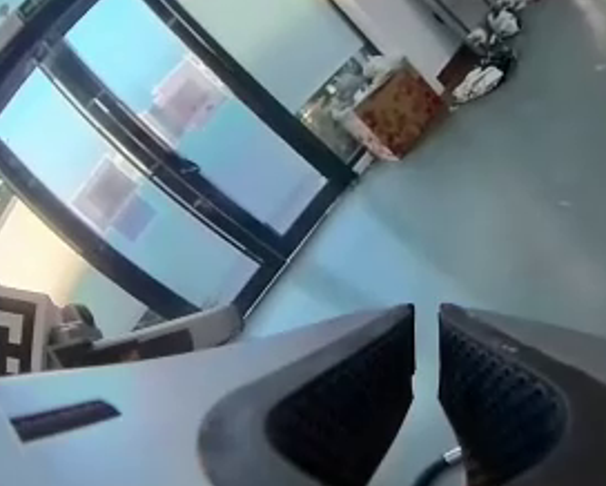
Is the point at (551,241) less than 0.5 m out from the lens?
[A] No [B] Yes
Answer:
[A]
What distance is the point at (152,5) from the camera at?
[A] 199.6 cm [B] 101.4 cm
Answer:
[A]
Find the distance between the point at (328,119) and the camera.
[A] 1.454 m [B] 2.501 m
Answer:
[B]
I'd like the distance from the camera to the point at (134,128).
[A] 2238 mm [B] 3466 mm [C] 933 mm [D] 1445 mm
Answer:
[A]
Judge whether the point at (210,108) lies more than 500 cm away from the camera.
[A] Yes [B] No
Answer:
[B]
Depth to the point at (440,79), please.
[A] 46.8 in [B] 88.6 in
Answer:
[B]
